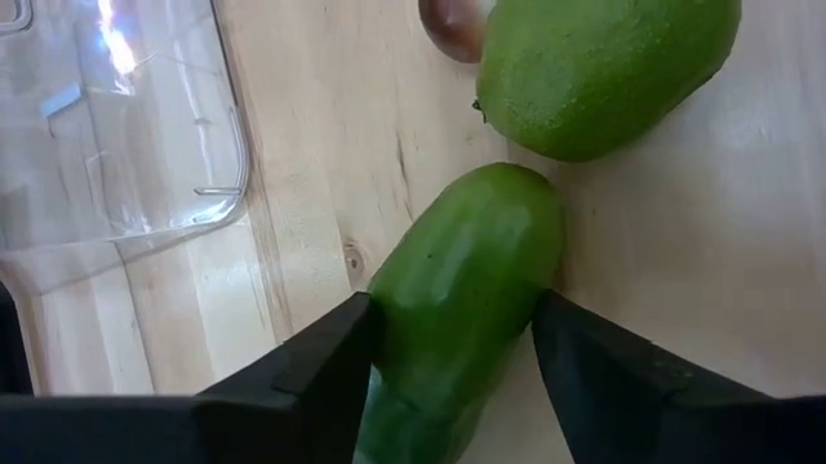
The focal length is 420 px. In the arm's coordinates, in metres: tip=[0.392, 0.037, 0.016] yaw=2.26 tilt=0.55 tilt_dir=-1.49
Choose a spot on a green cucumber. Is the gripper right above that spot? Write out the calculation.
Green cucumber: at (466, 284)
Going straight down, the gripper lands at: (455, 308)
Gap right in the image ≈ 0.007 m
Gap up in the image ≈ 0.008 m
Image right, in the arm's axes = (cos(yaw), sin(yaw)) = (cos(2.26), sin(2.26)) = (-0.636, 0.772)
Image up, in the arm's axes = (-sin(yaw), cos(yaw)) = (-0.772, -0.636)
Move = gap right · image right + gap up · image up = 0.007 · (-0.636, 0.772) + 0.008 · (-0.772, -0.636) = (-0.011, 0.000) m
Target = tip + move = (0.392, 0.037) + (-0.011, 0.000) = (0.381, 0.037) m
Distance to move = √((-0.011)² + 0.000²) = 0.011 m
Lined up (within 0.02 m)? 0.011 < 0.02, so yes
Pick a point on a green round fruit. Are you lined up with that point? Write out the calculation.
Green round fruit: at (600, 65)
Going straight down, the gripper lands at: (455, 308)
Gap right in the image ≈ 0.035 m
Gap up in the image ≈ 0.052 m
Image right, in the arm's axes = (cos(yaw), sin(yaw)) = (cos(2.26), sin(2.26)) = (-0.636, 0.772)
Image up, in the arm's axes = (-sin(yaw), cos(yaw)) = (-0.772, -0.636)
Move = gap right · image right + gap up · image up = 0.035 · (-0.636, 0.772) + 0.052 · (-0.772, -0.636) = (-0.062, -0.006) m
Target = tip + move = (0.392, 0.037) + (-0.062, -0.006) = (0.330, 0.031) m
Distance to move = √((-0.062)² + (-0.006)²) = 0.062 m
Lined up (within 0.02 m)? 0.062 ≥ 0.02, so no
